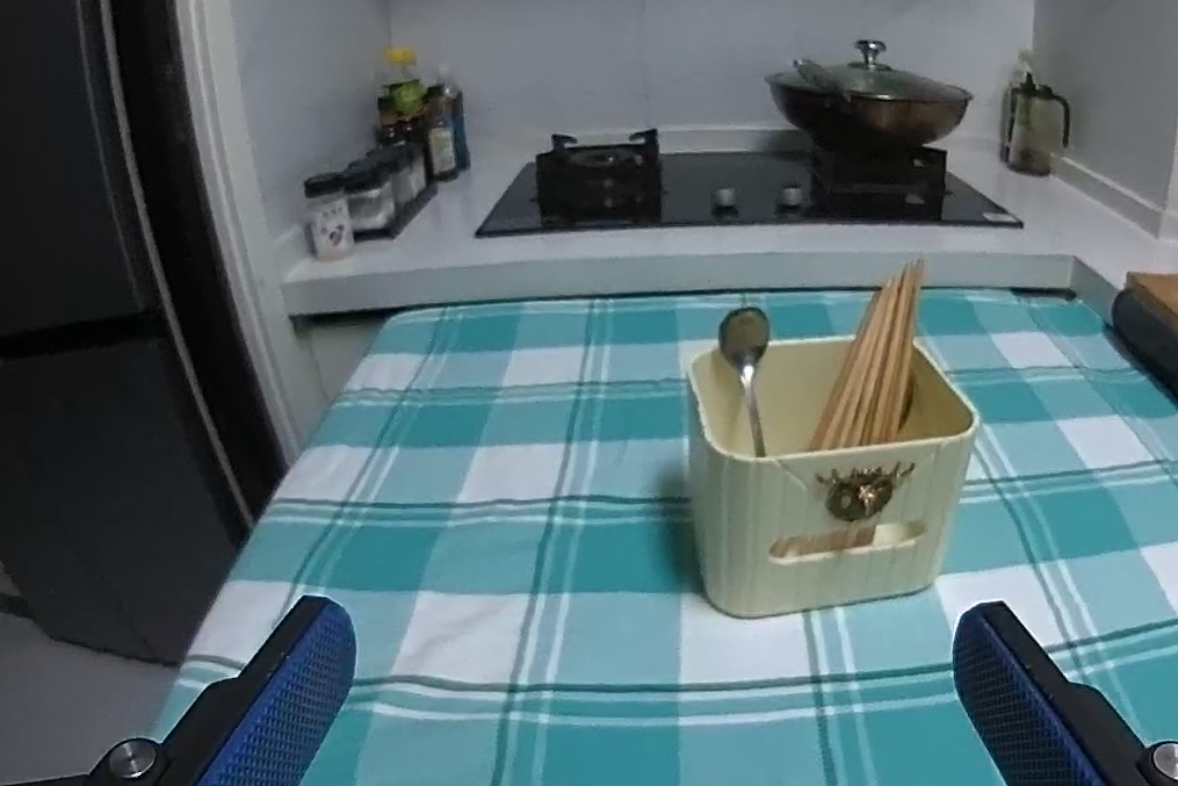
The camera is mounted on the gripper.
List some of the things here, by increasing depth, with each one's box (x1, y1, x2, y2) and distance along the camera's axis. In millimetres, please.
- cream plastic utensil holder: [688, 338, 978, 618], 391 mm
- metal spoon: [718, 307, 771, 457], 448 mm
- spice jar: [303, 173, 354, 260], 851 mm
- spice jar: [341, 150, 397, 237], 907 mm
- black gas stove: [477, 130, 1021, 237], 1004 mm
- glass pitcher: [1000, 67, 1071, 175], 1132 mm

